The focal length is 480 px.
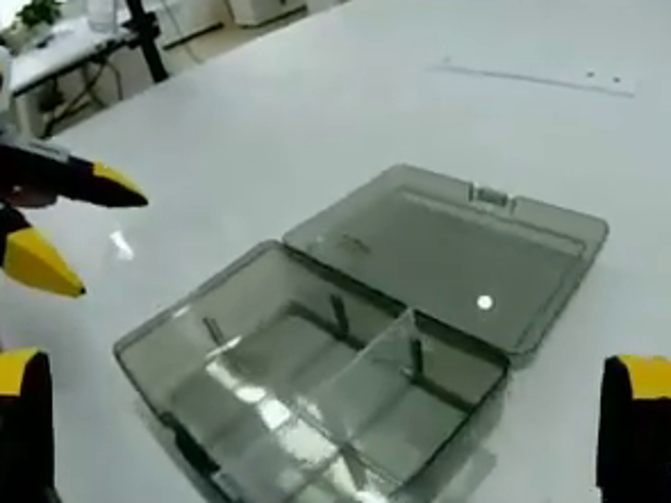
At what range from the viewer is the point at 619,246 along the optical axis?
0.271 meters

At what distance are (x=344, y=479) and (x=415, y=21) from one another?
2.534 feet

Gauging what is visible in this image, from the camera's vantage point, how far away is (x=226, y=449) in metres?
0.228

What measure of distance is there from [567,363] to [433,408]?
0.072 meters

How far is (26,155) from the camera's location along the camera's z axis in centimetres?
28.4

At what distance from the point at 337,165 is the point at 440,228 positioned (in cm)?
16.3

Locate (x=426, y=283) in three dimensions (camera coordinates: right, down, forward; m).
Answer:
(0.049, 0.018, 0.260)

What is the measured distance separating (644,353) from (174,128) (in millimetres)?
579

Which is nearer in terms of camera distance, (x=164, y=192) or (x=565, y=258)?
(x=565, y=258)

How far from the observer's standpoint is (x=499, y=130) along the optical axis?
1.361 ft

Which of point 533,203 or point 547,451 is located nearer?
point 547,451

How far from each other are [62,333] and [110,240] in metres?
0.118

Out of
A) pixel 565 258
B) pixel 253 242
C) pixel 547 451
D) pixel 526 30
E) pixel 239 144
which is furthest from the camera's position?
pixel 526 30

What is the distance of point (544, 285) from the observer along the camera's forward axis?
0.773 ft

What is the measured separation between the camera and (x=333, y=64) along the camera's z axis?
0.661 m

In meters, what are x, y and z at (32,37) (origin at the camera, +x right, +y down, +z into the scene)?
(-2.032, -1.313, 2.506)

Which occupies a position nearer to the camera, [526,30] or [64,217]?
[64,217]

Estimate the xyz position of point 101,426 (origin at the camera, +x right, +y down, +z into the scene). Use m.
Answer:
(-0.134, 0.110, 0.248)

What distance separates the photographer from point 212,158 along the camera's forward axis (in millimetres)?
496

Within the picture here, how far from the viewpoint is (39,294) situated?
36.0 cm

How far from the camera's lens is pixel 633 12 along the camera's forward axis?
0.606m

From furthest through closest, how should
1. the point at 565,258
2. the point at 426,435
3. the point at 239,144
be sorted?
the point at 239,144, the point at 565,258, the point at 426,435

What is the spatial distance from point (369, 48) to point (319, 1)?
3.422 m
